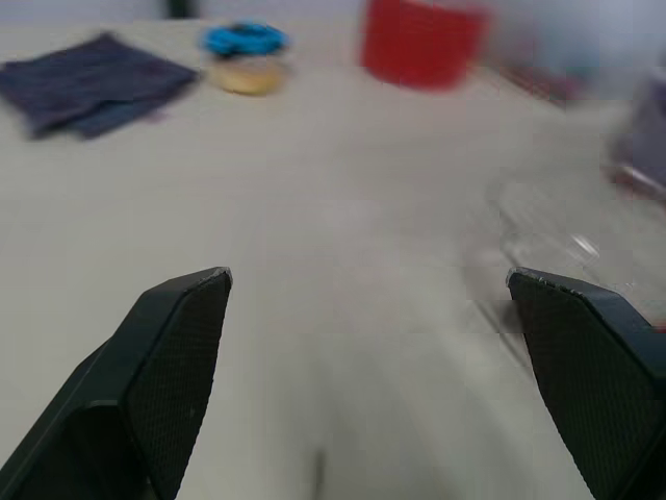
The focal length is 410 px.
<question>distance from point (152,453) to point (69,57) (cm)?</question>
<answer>52 centimetres</answer>
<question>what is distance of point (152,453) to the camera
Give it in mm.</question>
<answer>62 millimetres</answer>
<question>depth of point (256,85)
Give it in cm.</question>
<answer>47 centimetres</answer>
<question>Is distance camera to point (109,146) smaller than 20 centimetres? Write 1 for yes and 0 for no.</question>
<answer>0</answer>
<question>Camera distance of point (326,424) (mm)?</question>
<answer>214 millimetres</answer>
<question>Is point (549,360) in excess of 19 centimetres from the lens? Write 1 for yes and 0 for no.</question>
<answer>0</answer>
